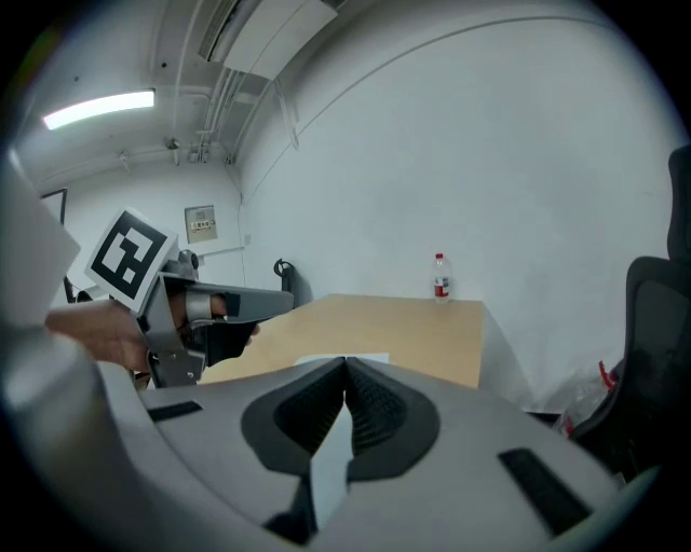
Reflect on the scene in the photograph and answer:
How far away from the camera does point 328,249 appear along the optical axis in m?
1.173

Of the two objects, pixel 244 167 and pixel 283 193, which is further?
pixel 244 167

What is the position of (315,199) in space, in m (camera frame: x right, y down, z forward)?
(-0.245, -0.568, 1.147)

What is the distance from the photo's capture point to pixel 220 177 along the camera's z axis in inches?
80.16

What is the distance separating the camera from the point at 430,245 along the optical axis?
71.2 centimetres

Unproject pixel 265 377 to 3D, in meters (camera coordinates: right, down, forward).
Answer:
(-0.044, 0.054, 0.072)

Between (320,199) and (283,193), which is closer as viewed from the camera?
(320,199)

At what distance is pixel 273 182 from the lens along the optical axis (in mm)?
1504

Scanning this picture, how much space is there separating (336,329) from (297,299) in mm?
1110

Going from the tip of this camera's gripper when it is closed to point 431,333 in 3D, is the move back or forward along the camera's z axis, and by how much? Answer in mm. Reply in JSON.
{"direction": "forward", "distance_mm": 381}

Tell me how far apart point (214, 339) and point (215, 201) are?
301.1 centimetres

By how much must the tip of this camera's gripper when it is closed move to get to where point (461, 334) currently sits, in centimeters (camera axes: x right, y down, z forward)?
(36.3, 13.4, 33.0)

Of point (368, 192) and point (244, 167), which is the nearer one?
point (368, 192)

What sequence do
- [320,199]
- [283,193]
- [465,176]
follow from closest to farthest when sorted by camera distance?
[465,176], [320,199], [283,193]

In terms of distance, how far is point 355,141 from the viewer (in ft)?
2.668

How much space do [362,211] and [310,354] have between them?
0.784 m

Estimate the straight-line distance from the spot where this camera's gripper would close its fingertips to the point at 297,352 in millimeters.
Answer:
518

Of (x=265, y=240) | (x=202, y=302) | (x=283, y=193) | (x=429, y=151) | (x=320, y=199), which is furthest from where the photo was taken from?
(x=265, y=240)

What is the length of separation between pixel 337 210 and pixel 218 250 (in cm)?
223.0

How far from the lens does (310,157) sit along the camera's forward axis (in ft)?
3.552

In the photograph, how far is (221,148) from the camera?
69.82 inches

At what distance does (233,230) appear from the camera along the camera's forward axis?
2.265 m

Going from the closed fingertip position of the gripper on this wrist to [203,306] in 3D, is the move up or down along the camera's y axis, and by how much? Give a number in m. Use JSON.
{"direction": "up", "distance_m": 0.029}

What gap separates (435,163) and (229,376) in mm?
1163

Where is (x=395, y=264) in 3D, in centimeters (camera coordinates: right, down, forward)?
(25.5, -5.8, 85.7)

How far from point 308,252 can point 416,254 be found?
89.6 cm

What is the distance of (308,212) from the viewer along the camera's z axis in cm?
123.6
